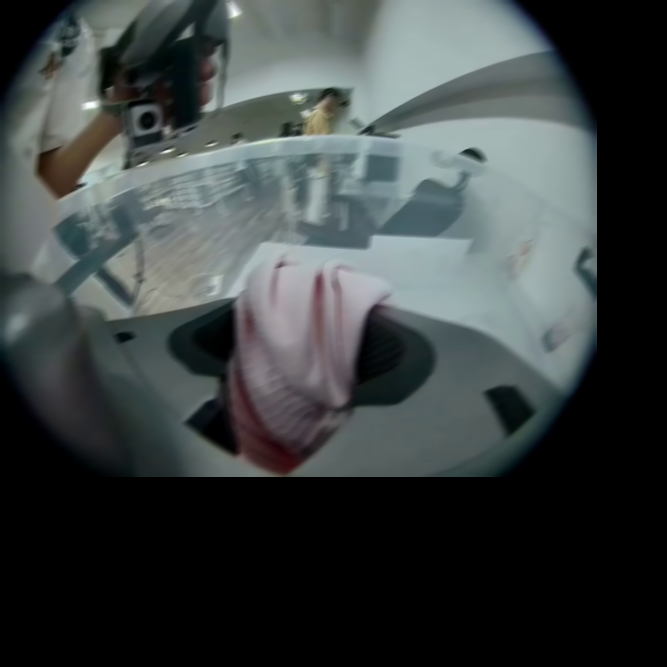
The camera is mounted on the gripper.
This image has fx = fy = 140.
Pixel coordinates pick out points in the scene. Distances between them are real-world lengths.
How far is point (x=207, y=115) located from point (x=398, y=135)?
about 3.57 m
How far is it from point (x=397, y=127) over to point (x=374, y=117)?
about 0.43 m
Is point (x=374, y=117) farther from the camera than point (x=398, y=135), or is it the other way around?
point (x=374, y=117)
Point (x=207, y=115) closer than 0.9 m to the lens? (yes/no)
no
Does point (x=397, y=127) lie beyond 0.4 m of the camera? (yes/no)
yes
